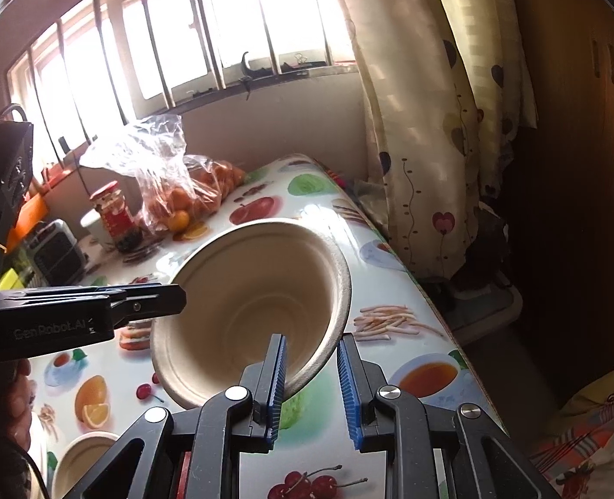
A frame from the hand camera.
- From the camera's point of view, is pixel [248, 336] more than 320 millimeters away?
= No
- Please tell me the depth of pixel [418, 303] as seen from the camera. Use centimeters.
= 22.7
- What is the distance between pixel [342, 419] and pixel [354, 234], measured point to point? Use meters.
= 0.215
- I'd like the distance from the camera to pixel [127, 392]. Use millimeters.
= 201
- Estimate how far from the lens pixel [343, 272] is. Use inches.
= 5.3
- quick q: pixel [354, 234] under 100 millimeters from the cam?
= No
